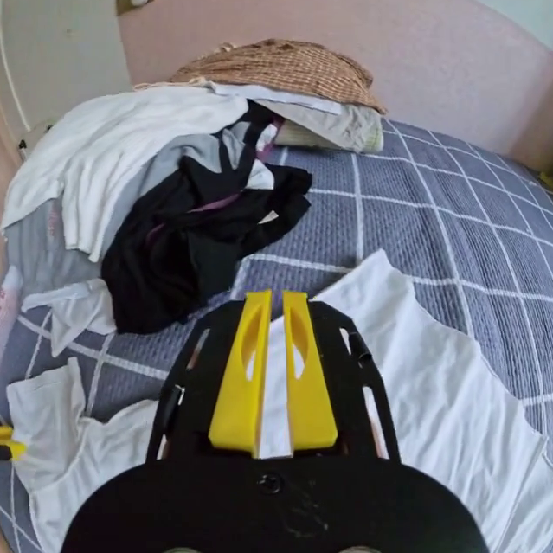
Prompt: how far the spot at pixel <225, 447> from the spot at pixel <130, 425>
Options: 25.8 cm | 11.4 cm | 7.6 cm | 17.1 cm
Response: 25.8 cm

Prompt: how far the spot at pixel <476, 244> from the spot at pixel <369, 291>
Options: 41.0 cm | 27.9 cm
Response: 27.9 cm

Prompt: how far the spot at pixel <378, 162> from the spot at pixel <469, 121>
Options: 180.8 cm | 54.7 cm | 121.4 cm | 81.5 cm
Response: 54.7 cm

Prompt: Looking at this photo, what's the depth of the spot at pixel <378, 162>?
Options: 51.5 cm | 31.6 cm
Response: 51.5 cm

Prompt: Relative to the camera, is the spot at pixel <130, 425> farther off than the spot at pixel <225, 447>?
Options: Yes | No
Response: Yes

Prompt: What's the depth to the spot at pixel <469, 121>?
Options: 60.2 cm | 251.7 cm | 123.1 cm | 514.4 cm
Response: 60.2 cm

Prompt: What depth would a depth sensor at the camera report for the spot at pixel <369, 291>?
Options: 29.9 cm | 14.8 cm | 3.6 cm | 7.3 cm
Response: 29.9 cm

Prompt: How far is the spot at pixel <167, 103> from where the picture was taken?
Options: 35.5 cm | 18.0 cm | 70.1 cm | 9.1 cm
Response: 35.5 cm

